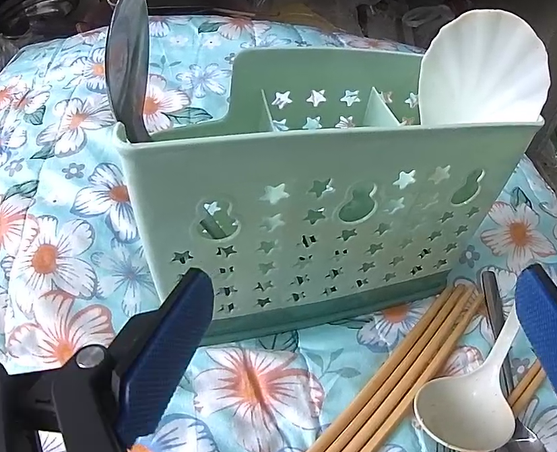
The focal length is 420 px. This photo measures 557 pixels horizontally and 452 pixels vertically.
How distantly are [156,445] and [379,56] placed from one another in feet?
0.756

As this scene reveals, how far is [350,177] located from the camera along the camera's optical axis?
0.157m

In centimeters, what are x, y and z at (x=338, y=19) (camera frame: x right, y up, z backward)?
(9.0, 33.8, -61.5)

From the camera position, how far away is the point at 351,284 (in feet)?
0.750

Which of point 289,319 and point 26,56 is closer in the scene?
point 289,319

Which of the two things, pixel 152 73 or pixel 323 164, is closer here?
pixel 323 164

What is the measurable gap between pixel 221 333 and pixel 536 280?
17.3 cm

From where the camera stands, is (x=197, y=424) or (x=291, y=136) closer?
(x=291, y=136)

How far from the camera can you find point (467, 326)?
24.9 centimetres

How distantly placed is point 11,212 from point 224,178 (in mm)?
205

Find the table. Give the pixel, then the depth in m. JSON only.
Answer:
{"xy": [25, 245], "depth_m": 0.237}

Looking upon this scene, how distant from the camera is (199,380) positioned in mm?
212

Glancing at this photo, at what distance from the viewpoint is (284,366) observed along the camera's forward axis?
0.726ft

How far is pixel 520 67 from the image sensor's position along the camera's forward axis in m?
0.163

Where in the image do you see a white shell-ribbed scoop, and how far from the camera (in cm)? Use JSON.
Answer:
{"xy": [488, 77], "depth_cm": 17.8}

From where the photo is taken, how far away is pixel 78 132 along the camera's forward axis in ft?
1.015

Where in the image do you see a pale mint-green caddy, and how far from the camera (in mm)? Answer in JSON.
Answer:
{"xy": [322, 205], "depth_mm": 167}

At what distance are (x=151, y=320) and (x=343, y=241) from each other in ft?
0.378

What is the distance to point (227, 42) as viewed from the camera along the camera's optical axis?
1.289 ft

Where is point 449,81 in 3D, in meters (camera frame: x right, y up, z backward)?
(0.088, 0.075, -0.192)
